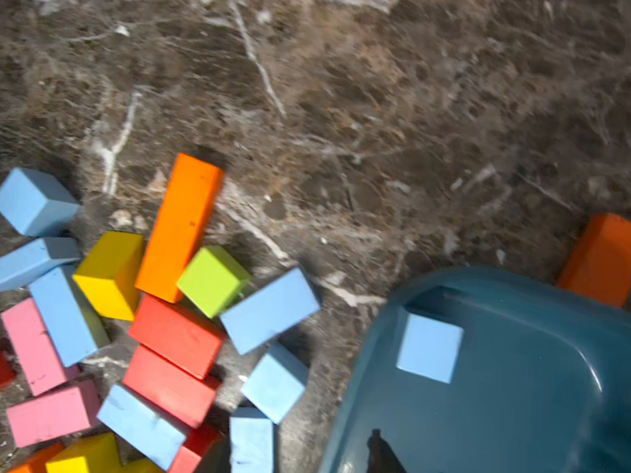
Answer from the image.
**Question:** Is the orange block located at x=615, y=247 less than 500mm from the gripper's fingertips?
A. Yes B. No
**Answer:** A

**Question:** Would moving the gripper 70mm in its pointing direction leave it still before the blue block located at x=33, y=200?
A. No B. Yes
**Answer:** B

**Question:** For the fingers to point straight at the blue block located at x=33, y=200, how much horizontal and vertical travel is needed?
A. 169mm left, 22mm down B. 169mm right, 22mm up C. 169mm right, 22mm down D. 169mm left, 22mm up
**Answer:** D

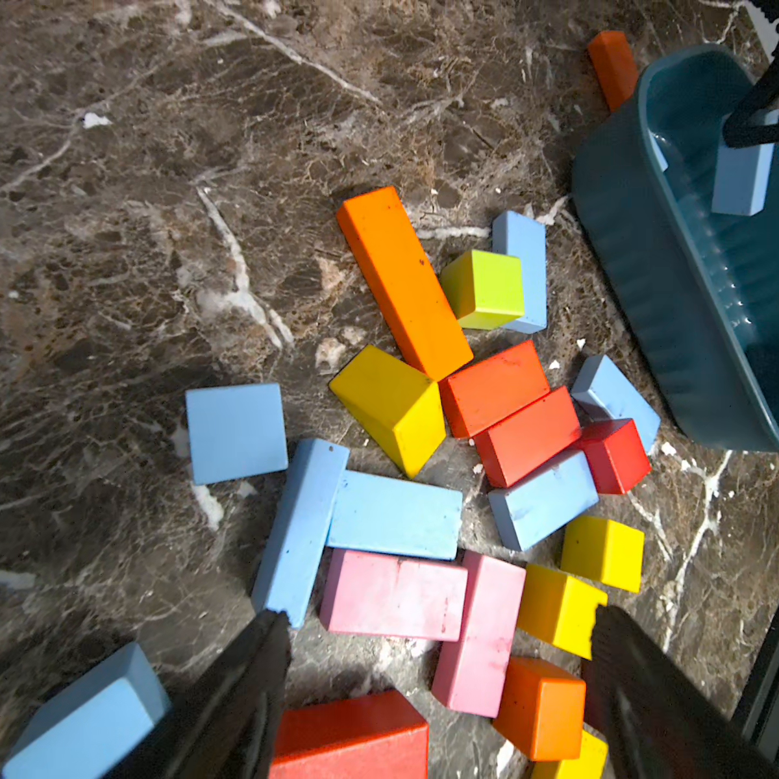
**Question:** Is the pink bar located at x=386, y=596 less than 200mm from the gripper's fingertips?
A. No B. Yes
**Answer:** B

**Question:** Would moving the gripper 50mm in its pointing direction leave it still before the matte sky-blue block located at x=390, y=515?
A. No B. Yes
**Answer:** B

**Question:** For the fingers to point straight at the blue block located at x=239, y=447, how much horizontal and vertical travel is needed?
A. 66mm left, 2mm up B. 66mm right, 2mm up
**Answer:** A

